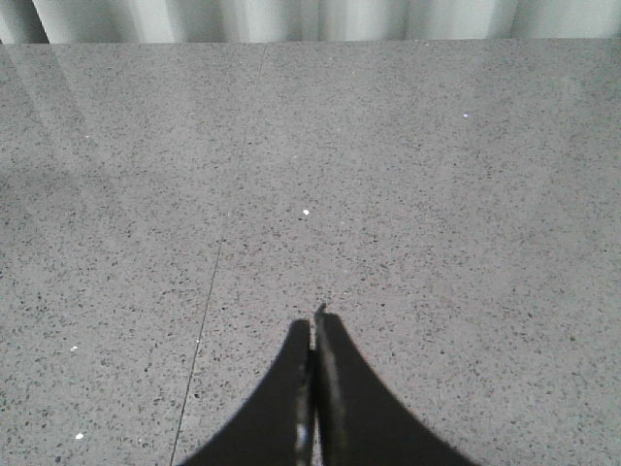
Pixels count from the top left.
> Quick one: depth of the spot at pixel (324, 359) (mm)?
91 millimeters
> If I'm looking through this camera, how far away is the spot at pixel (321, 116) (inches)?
18.9 inches
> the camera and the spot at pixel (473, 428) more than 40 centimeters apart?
no
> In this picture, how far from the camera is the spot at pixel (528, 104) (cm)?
48.6 centimeters
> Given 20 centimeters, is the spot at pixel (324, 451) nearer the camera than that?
yes
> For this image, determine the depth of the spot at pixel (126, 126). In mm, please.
476 millimeters
